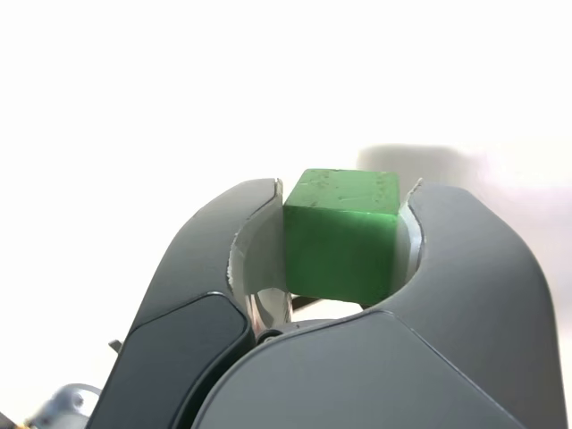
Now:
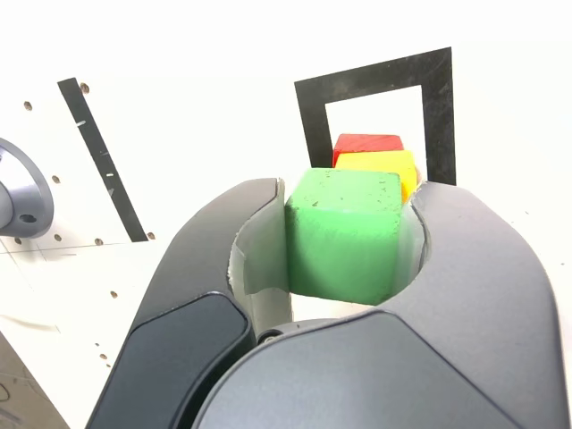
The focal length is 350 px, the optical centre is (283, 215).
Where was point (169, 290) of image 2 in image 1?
on the gripper
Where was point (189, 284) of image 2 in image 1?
on the gripper
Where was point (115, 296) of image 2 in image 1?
out of view
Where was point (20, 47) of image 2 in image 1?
[73, 329]
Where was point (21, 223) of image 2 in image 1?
out of view
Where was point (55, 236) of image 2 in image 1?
out of view
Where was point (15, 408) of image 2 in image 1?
out of view
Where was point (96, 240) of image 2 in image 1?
out of view
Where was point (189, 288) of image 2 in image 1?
on the gripper
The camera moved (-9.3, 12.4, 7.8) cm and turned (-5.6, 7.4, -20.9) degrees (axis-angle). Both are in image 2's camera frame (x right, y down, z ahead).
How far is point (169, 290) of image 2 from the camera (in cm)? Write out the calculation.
In image 1: it moves with the camera, so can't triangulate
Estimated depth ~ 7.7 cm
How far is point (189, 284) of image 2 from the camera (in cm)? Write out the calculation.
In image 1: it moves with the camera, so can't triangulate
Estimated depth ~ 7.7 cm
